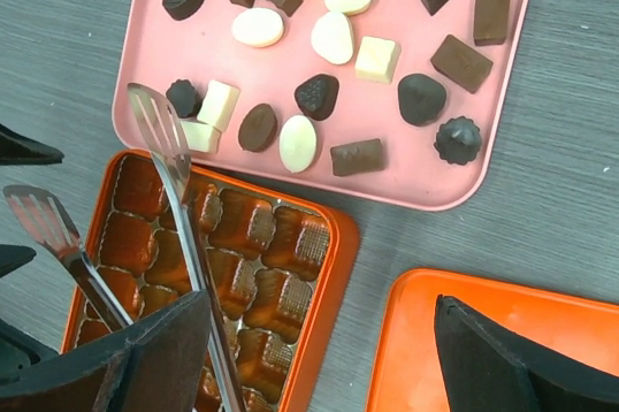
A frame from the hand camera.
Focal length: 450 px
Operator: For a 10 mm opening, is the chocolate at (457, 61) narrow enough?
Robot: Nope.
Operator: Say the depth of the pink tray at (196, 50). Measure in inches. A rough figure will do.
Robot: Around 14 in.
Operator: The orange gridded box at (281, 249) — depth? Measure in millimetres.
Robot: Around 334 mm.
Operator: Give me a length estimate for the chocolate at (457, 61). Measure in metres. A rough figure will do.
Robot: Around 0.04 m.
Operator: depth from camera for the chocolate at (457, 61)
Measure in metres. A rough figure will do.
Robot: Around 0.29 m.
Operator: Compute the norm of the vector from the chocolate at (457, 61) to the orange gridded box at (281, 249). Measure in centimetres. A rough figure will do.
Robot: Around 17 cm.
